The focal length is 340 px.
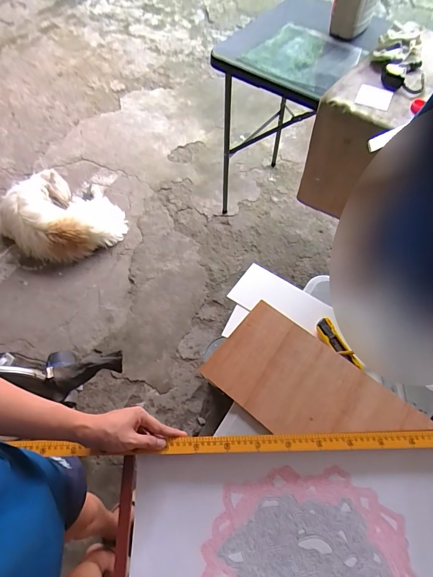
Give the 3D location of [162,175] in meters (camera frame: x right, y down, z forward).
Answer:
(-0.299, -0.616, 1.991)

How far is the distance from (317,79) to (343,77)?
8.3 centimetres

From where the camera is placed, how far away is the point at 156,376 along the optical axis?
1366mm

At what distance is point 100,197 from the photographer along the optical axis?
185.2cm

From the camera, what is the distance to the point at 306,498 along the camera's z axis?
0.515 m

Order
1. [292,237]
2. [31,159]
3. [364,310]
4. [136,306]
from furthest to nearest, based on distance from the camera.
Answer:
[31,159]
[292,237]
[136,306]
[364,310]

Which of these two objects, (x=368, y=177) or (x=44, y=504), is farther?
(x=368, y=177)

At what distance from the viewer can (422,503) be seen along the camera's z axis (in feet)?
1.644

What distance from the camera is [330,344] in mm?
647

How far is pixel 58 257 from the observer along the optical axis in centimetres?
162.3

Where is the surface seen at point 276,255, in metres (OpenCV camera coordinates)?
(0.293, -0.149, 1.689)

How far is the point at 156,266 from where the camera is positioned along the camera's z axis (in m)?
1.638

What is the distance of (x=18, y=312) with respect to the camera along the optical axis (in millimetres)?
1497

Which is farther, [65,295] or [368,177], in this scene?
[65,295]

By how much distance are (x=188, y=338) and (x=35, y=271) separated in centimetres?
79.8

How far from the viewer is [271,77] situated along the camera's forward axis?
3.741 feet

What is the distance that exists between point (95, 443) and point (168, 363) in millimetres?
899

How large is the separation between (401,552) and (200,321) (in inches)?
43.52

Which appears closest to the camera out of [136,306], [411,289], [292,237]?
[411,289]

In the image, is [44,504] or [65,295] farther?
[65,295]

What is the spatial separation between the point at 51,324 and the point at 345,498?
1334 mm

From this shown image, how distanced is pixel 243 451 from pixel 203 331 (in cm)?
94.2

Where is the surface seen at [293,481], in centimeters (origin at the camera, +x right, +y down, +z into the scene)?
(12.5, 31.7, 52.8)
